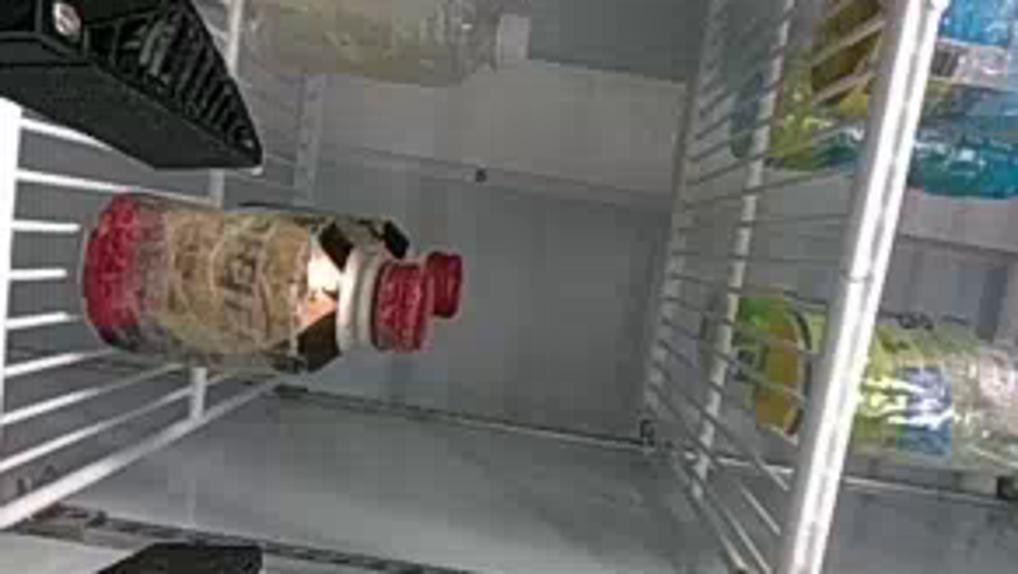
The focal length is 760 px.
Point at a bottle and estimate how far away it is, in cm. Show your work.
Pixel: (243, 292)
Opposite edges: (262, 369), (278, 212)
Size in pixels = sqrt((278 - 262)^2 + (369 - 212)^2) = 158 px
Actual size: about 6.3 cm
Depth = focal length * actual size / size in pixels = 760 * 6.3 / 158 = 30.3 cm
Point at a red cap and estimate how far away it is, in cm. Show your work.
Pixel: (407, 285)
Opposite edges: (404, 264), (404, 351)
Size in pixels = 351 - 264 = 87 px
Actual size: about 3.6 cm
Depth = focal length * actual size / size in pixels = 760 * 3.6 / 87 = 31.4 cm
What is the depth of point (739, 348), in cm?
41.5
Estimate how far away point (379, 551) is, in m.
0.329
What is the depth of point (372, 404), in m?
0.567
